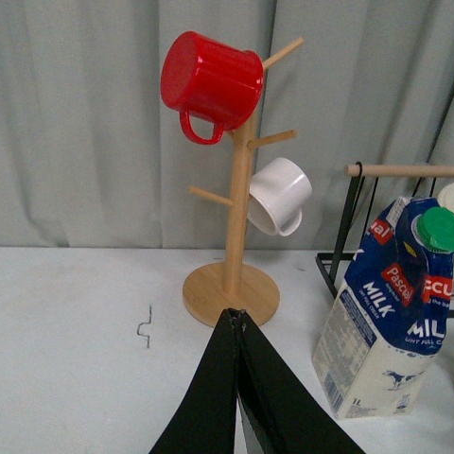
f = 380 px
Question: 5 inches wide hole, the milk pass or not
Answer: yes

